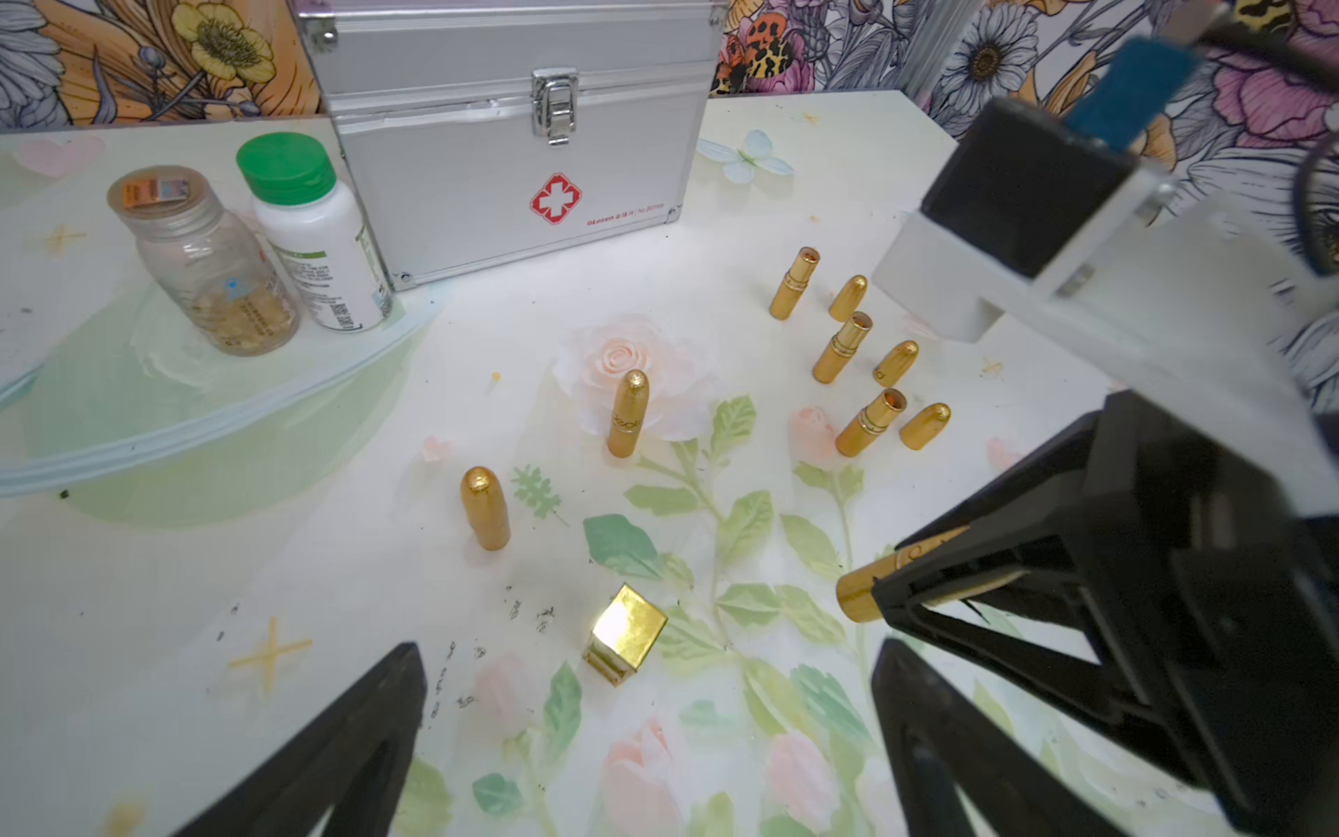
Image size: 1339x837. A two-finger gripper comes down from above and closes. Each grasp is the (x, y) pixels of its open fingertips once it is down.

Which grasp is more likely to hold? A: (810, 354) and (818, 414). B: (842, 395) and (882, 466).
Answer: B

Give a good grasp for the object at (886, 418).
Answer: [[845, 406], [891, 449]]

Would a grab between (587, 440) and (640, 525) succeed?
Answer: No

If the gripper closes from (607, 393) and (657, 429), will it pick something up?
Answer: Yes

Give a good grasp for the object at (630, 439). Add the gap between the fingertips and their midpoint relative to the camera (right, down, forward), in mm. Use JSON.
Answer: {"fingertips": [[577, 408], [679, 417]], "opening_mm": 60, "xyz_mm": [-15, 5, 277]}

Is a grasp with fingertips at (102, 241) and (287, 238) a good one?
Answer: No

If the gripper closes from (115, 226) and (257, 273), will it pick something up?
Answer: Yes

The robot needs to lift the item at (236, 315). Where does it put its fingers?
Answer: [[93, 284], [236, 192]]

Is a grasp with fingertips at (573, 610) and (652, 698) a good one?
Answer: Yes

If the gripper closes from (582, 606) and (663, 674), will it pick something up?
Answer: Yes

